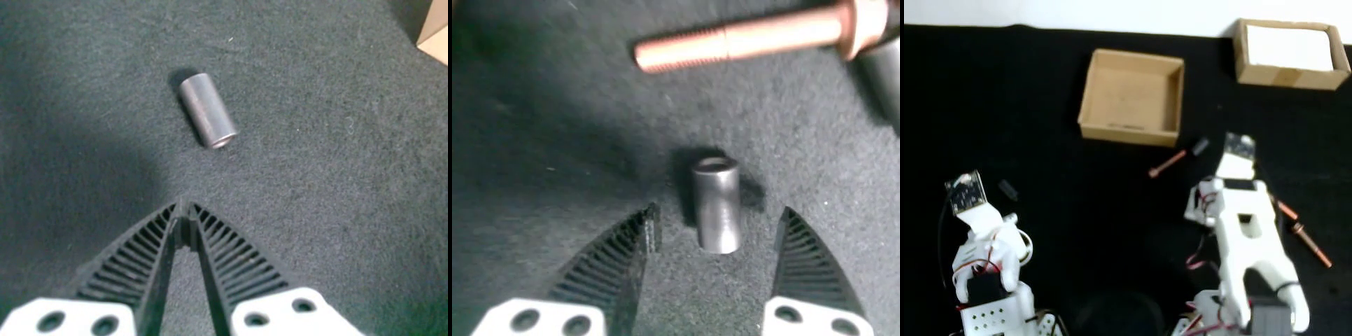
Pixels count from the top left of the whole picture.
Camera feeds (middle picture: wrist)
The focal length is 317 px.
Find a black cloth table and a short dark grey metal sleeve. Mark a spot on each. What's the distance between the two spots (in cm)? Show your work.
Black cloth table: at (536, 140), depth: about 13.7 cm
Short dark grey metal sleeve: at (716, 203), depth: about 12.4 cm
Gap in the image plane: about 8.0 cm
Depth gap = 13.7 - 12.4 = 1.3 cm
Total distance = sqrt(gap in the image plane^2 + depth gap^2) = sqrt(8.0^2 + 1.3^2) = 8.1 cm
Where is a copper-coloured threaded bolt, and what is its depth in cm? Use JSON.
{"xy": [746, 38], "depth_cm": 11.2}
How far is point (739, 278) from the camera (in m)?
0.15
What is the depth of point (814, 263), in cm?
9.7
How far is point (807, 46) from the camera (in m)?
0.12
